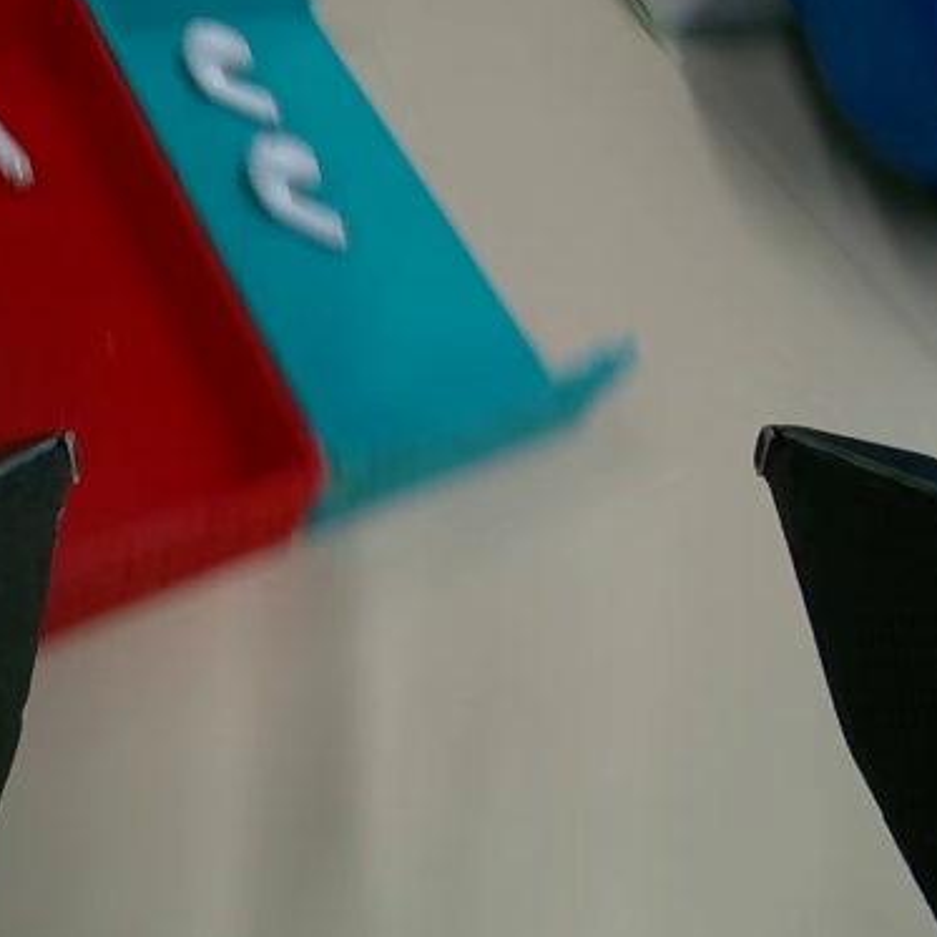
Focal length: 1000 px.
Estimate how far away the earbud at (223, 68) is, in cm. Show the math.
Real span ≈ 2.9 cm
Edge pixels: (201, 21), (246, 116)
Span in the image = sqrt((246 - 201)^2 + (116 - 21)^2) = 105 px
Depth = focal length * real span / span in the image = 1000 * 2.9 / 105 = 27.6 cm
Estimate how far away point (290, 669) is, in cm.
19.6
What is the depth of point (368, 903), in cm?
17.6
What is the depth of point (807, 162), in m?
0.335
